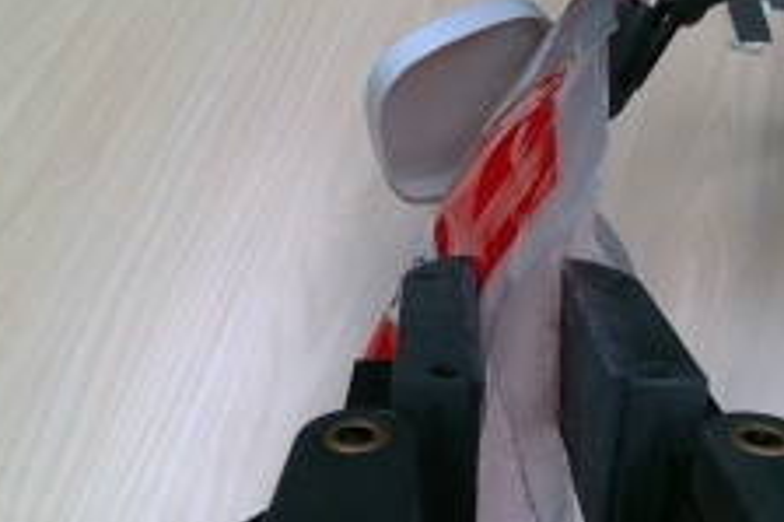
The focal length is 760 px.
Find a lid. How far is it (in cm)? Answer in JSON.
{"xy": [442, 75], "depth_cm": 25.8}
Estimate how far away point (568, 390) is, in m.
0.107
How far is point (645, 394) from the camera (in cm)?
8.2
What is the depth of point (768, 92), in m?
0.457
